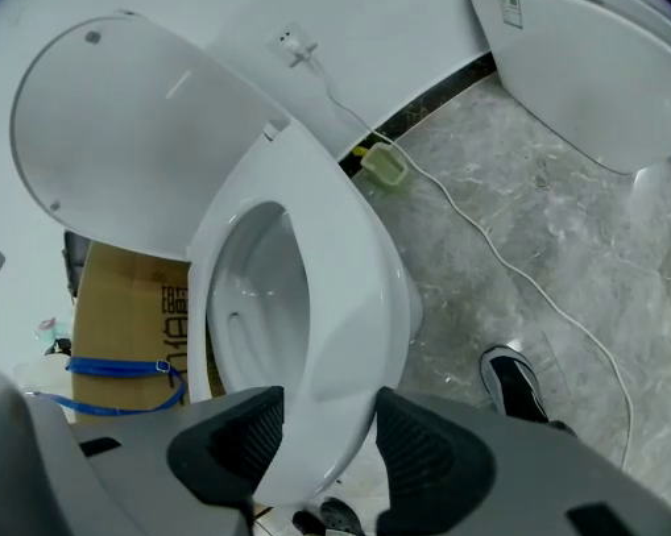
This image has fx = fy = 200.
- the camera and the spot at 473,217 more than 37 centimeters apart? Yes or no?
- Yes
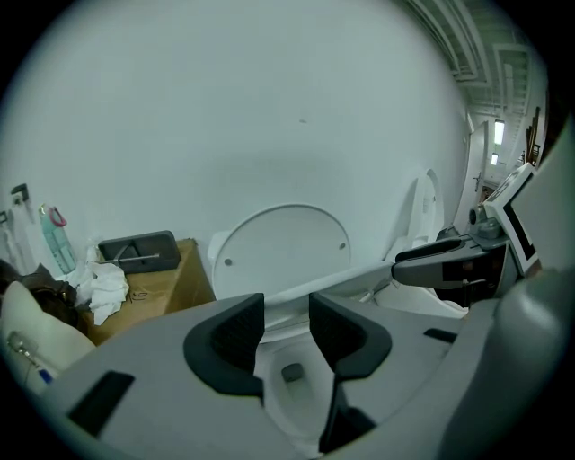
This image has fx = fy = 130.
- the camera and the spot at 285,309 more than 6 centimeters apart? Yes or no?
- Yes
